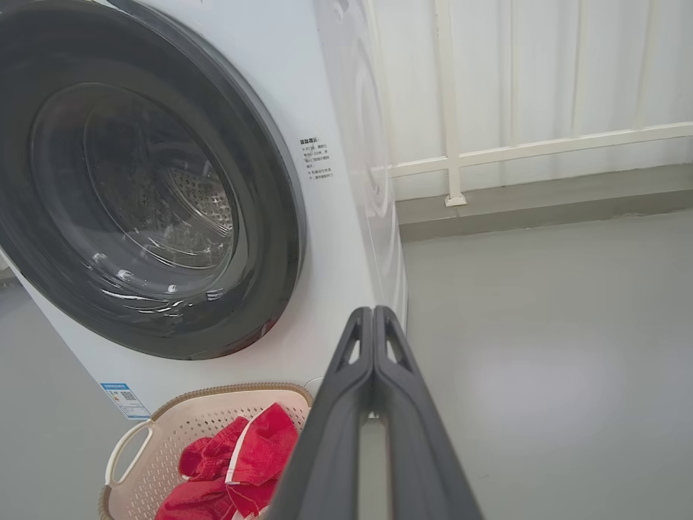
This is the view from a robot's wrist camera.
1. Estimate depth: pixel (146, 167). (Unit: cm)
~52.5 centimetres
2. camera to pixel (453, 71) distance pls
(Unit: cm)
~121.5 centimetres
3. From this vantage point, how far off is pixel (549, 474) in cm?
~47.8 centimetres
